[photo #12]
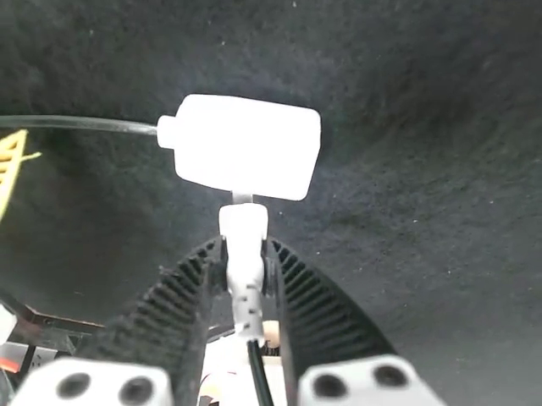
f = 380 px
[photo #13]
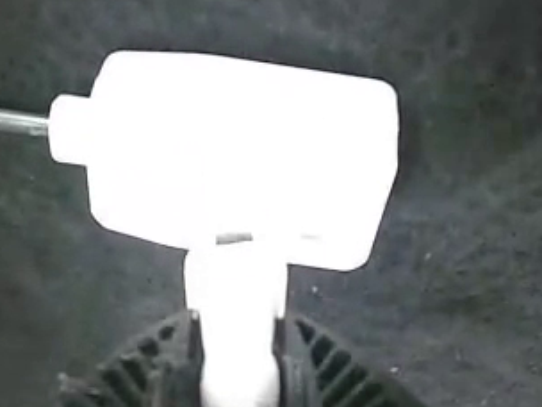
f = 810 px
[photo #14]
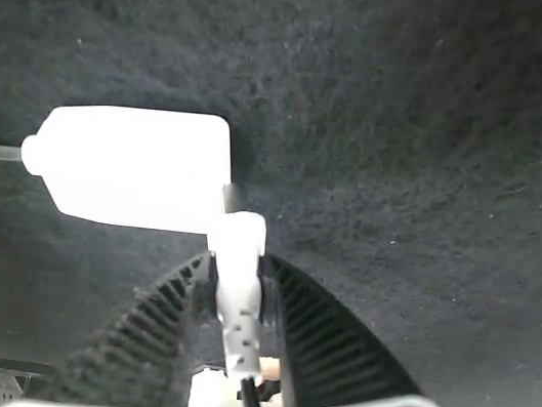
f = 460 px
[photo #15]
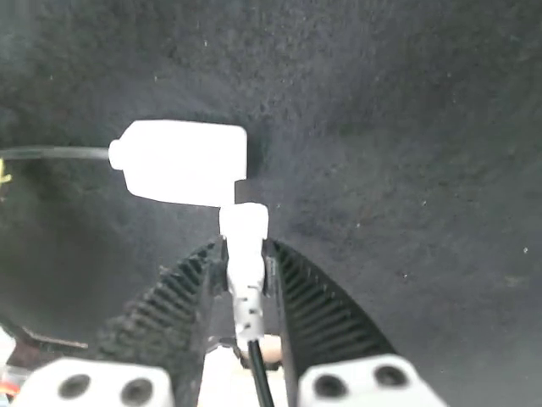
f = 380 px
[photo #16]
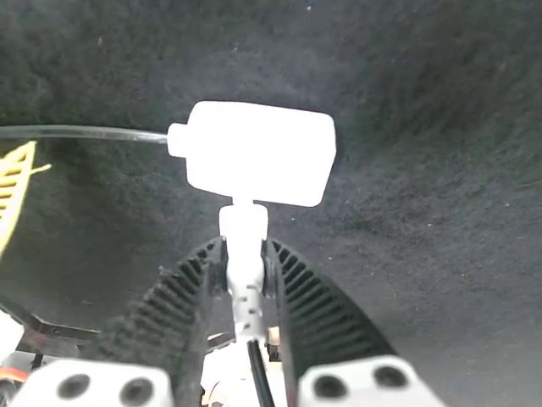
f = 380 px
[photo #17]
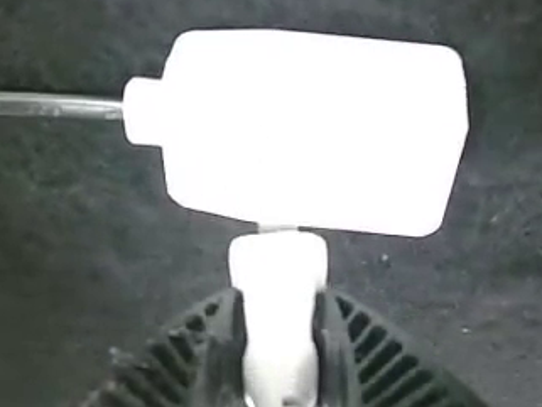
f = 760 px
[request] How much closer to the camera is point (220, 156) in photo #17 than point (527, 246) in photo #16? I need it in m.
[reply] 0.053 m
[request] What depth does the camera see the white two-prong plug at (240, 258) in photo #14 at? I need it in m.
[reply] 0.127 m
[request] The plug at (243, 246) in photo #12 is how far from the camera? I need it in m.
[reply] 0.126 m
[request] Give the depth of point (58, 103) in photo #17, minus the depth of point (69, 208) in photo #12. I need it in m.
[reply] -0.038 m
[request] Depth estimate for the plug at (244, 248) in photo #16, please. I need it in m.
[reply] 0.128 m
